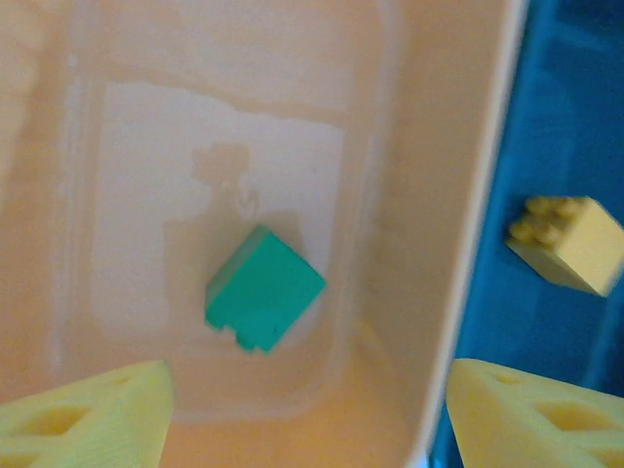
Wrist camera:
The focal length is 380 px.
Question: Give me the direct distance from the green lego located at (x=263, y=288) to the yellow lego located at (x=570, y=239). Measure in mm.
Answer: 142

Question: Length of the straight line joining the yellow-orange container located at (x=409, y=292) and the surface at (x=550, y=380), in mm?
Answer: 79

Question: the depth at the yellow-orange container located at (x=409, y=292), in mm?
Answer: 155

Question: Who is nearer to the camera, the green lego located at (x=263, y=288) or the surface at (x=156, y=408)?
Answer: surface at (x=156, y=408)

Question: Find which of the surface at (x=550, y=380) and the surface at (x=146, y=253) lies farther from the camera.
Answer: surface at (x=146, y=253)

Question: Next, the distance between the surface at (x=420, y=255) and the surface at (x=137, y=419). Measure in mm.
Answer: 113

